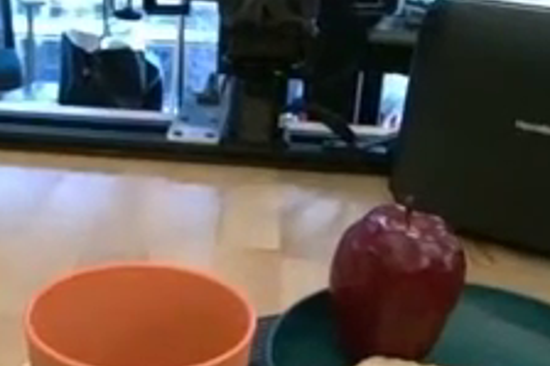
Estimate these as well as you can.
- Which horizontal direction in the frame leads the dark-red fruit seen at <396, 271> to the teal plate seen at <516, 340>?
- Right
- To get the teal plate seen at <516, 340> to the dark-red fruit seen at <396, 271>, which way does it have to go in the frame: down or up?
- Up
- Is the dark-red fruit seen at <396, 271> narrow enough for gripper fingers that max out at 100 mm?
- Yep
